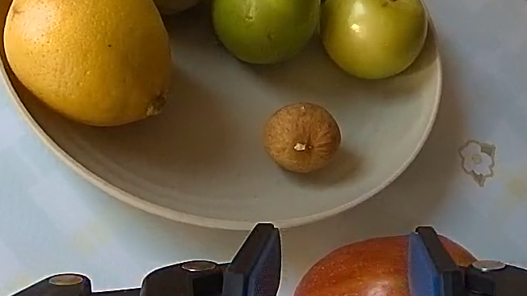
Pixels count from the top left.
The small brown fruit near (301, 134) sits 21.8 cm from the camera.
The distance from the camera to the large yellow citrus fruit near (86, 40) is 17.4 cm.
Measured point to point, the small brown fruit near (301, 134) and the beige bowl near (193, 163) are 4.2 cm apart.
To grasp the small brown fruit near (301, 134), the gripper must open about 2.8 cm.
